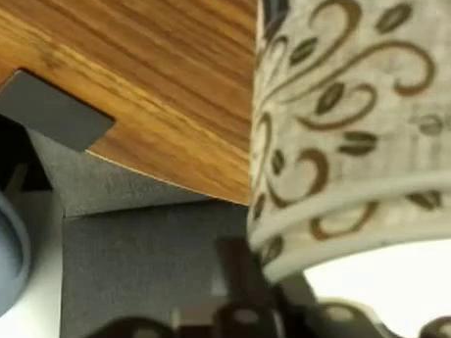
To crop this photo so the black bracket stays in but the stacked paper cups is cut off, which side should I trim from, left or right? right
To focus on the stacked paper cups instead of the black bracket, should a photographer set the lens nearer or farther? nearer
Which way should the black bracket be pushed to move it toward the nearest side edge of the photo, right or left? left
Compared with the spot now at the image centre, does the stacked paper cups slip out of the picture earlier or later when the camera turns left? earlier
